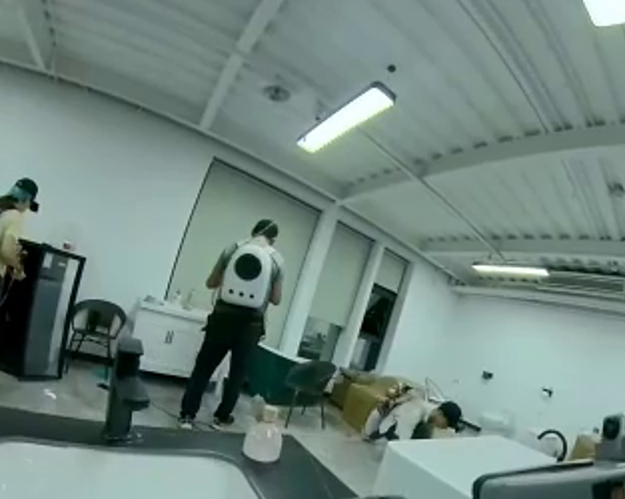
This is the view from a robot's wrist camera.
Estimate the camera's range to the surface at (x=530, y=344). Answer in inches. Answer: Maybe 140.7 in.
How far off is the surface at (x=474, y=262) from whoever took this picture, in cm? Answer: 411.1 cm.
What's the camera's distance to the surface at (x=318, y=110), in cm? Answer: 288.8 cm, roughly.
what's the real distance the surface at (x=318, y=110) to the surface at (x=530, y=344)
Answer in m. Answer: About 4.135 m apart.
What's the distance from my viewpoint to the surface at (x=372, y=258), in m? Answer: The surface at (x=372, y=258) sits about 4.713 m away.
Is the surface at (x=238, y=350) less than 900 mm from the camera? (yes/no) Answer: no
